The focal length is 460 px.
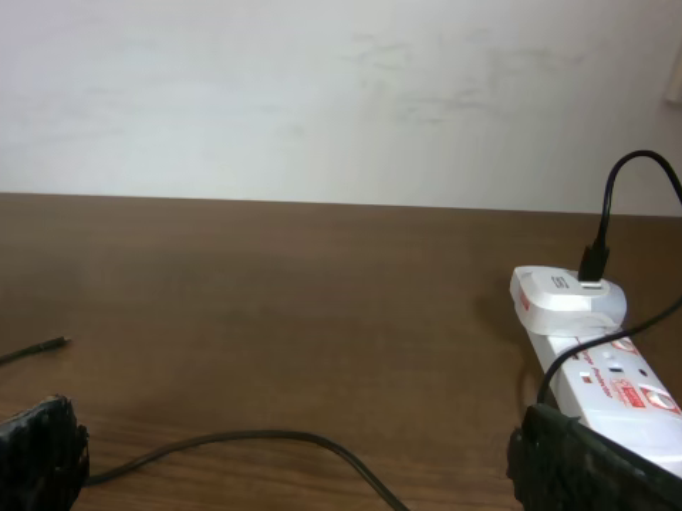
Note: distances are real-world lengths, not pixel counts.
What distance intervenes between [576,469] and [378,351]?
295mm

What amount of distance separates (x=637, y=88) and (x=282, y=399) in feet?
1.742

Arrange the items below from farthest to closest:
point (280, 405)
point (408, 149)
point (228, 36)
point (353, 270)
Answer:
1. point (408, 149)
2. point (228, 36)
3. point (353, 270)
4. point (280, 405)

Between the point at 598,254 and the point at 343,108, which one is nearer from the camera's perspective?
the point at 598,254

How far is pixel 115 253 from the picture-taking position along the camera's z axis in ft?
1.628

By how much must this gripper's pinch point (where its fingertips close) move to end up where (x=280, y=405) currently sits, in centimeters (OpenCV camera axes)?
(-3.4, 7.0, 22.4)

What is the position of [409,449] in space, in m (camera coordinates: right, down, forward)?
(0.042, 0.121, 0.292)

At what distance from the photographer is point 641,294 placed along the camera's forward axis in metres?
0.461

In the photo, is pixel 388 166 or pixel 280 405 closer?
pixel 280 405

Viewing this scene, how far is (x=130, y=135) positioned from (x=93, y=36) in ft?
0.411

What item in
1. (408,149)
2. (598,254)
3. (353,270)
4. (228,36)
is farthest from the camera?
(408,149)

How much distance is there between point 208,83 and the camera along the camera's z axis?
56.3 centimetres

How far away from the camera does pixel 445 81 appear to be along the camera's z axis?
1.821ft

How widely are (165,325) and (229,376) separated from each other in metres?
0.090

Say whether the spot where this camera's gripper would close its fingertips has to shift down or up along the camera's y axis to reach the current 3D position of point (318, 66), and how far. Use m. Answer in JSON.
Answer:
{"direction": "up", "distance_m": 0.261}

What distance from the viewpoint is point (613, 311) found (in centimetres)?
34.7

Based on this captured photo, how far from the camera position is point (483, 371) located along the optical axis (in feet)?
1.173

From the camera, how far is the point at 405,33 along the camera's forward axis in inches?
20.90

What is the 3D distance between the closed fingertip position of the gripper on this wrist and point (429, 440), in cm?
23.0

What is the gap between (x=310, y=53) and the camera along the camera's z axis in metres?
0.543

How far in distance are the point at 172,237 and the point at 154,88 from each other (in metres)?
0.199

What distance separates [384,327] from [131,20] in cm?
46.8

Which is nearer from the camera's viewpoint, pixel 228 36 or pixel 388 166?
pixel 228 36

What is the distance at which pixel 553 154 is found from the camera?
0.592 m

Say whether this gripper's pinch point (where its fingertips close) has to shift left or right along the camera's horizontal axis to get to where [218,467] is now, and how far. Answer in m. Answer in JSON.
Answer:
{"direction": "left", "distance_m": 0.066}

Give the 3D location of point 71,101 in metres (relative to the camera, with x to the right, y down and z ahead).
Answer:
(-0.356, -0.204, 0.577)

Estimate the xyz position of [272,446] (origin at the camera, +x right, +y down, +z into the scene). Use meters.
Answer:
(-0.044, 0.120, 0.288)
